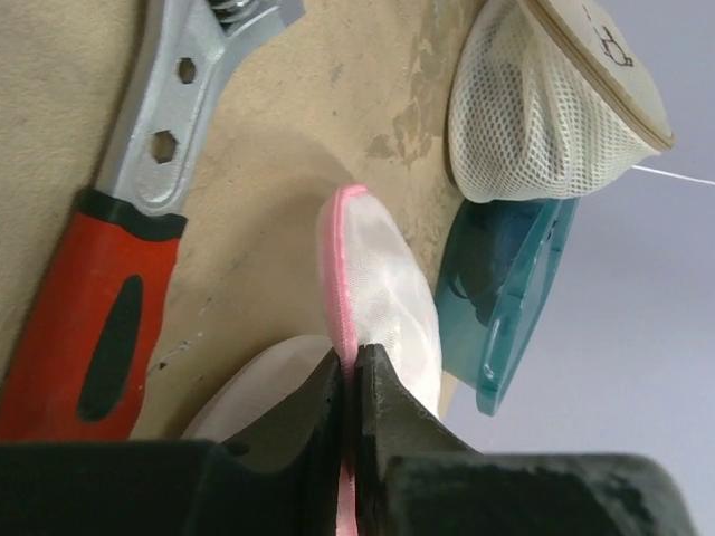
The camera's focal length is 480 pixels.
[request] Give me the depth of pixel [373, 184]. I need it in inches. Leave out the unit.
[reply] 10.6
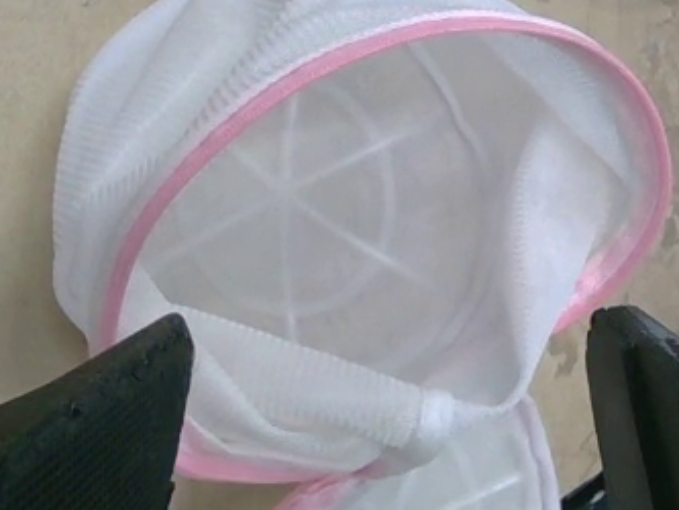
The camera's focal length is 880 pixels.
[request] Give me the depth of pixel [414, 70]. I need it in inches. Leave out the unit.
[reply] 13.4
